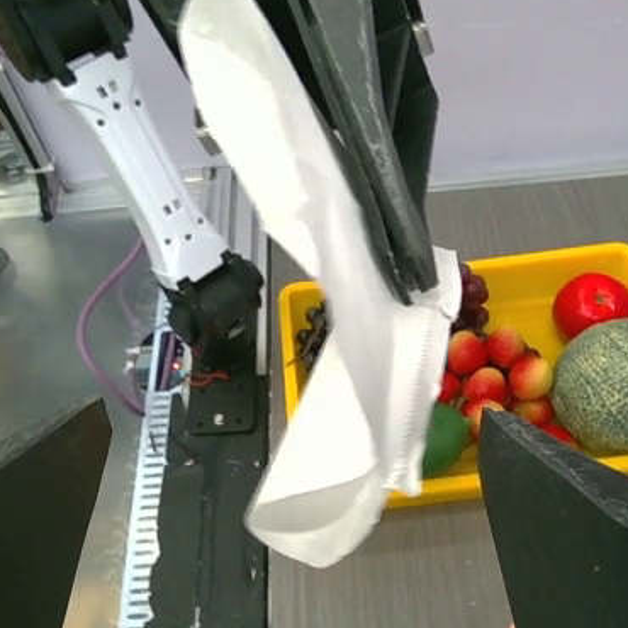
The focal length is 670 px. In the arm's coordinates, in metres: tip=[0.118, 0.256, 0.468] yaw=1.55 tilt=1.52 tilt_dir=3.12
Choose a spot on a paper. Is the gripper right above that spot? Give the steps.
Paper: at (353, 440)
Spot straight below the gripper: (289, 426)
Gap right in the image ≈ 0.014 m
Gap up in the image ≈ -0.008 m
Image right, in the arm's axes = (cos(yaw), sin(yaw)) = (cos(1.55), sin(1.55)) = (0.021, 1.000)
Image up, in the arm's axes = (-sin(yaw), cos(yaw)) = (-1.000, 0.021)
Move = gap right * image right + gap up * image up = 0.014 * (0.021, 1.000) + (-0.008) * (-1.000, 0.021) = (0.008, 0.014) m
Target = tip + move = (0.118, 0.256) + (0.008, 0.014) = (0.126, 0.270) m
Length of the move = sqrt(0.008^2 + 0.014^2) = 0.016 m
Lined up (within 0.02 m)? 0.016 < 0.02, so yes
